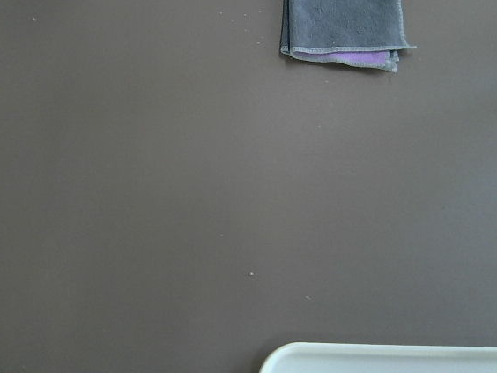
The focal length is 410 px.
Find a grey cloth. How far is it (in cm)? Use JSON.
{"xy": [340, 17], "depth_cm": 43.9}
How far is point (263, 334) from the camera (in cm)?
34.1
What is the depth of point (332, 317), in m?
0.345
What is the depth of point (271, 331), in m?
0.342
